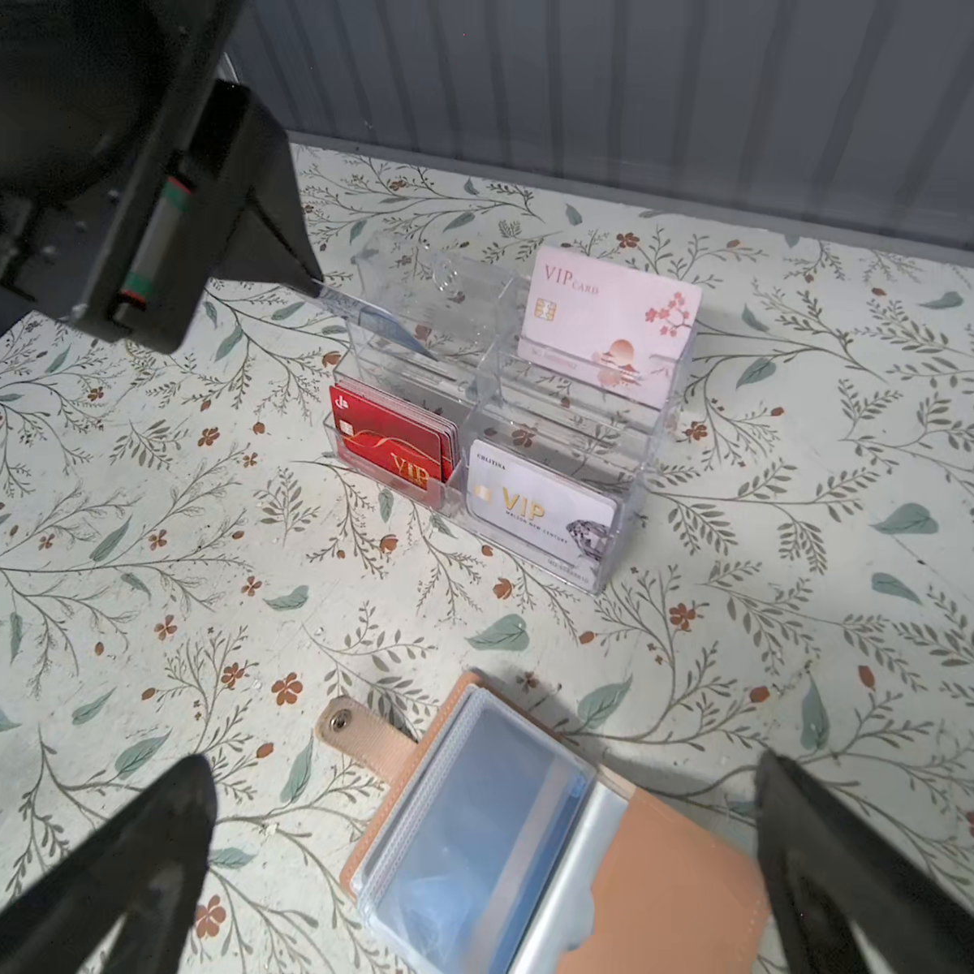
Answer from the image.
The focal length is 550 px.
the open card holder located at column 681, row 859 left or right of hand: Right.
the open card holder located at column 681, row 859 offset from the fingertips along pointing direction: 6.4 cm.
